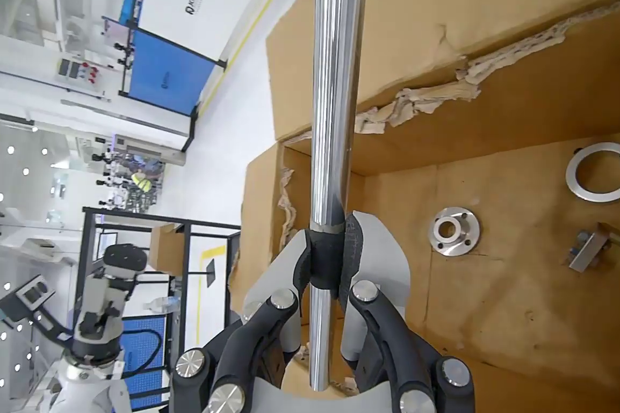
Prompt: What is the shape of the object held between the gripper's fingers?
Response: Long, straight and cylindrical

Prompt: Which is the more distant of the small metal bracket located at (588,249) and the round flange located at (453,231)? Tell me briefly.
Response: Probably the round flange.

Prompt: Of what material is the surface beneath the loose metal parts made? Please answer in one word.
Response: Cardboard

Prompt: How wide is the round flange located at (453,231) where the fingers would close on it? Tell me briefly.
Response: 2.1 inches

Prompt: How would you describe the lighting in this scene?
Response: Bright indoor lighting

